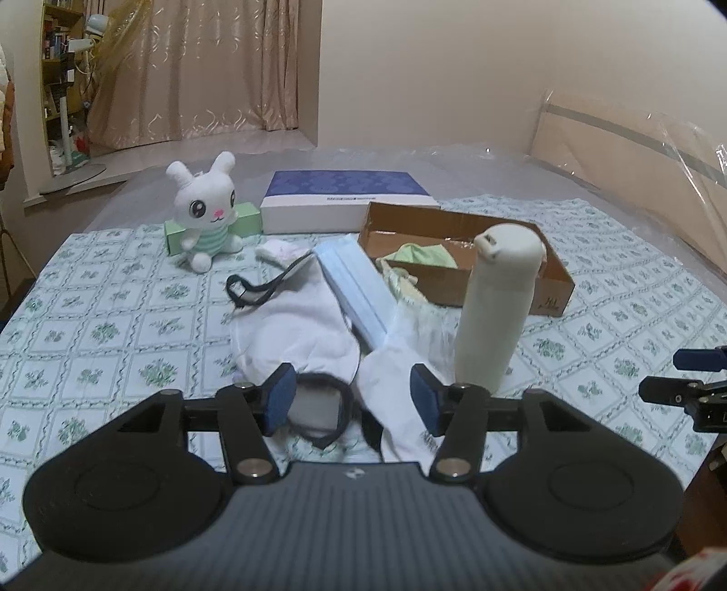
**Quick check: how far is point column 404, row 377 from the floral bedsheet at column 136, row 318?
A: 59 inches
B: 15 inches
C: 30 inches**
B

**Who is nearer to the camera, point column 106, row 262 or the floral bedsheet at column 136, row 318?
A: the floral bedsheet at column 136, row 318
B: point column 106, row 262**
A

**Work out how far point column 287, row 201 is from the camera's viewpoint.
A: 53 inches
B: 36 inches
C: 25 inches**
C

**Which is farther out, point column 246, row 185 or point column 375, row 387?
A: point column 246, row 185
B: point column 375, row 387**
A

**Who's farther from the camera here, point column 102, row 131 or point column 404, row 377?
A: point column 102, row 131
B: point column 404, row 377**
A

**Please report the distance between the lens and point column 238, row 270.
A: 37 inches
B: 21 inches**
B

